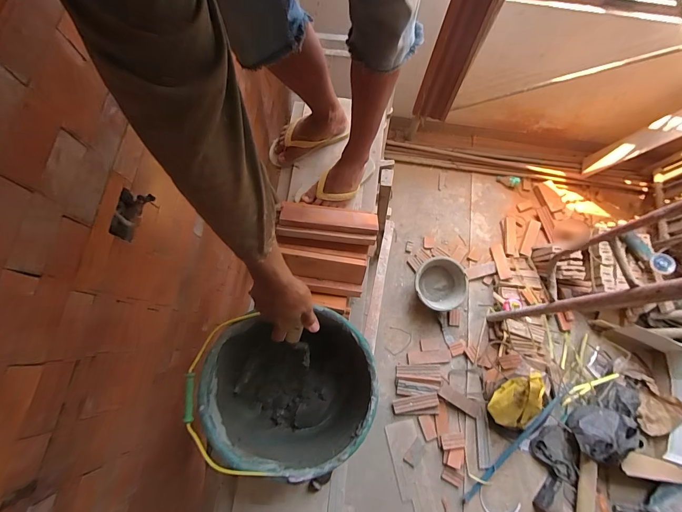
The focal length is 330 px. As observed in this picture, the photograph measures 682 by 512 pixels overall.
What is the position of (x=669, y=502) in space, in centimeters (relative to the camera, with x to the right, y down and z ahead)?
(146.2, 109.9, 146.5)

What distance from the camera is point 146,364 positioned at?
2.722 ft

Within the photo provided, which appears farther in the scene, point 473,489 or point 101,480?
point 473,489

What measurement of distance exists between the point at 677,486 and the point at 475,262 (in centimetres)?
130.0

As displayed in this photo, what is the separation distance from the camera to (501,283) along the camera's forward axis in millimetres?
1817

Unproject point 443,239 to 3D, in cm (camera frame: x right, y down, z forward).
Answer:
(60.4, -9.7, 193.0)

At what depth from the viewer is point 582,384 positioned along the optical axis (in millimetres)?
1637

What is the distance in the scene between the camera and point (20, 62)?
0.436 m

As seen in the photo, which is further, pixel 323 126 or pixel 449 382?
pixel 449 382

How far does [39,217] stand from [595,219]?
2.472 metres

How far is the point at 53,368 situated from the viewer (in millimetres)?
541

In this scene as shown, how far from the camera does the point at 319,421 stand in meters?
0.696

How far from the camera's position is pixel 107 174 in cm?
61.2

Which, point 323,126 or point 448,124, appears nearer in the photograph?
point 323,126

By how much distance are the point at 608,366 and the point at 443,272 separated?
0.991m

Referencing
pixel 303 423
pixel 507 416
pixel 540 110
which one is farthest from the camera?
pixel 540 110

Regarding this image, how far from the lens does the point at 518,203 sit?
6.589ft

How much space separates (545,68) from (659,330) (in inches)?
56.99

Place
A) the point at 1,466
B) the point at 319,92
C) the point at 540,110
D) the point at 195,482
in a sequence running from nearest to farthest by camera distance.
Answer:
1. the point at 1,466
2. the point at 319,92
3. the point at 195,482
4. the point at 540,110

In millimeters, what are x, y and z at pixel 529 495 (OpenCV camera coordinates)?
(893, 1137, 1559)

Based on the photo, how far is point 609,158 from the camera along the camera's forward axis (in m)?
1.830

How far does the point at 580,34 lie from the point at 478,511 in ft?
7.386

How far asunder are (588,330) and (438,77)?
1.827 metres
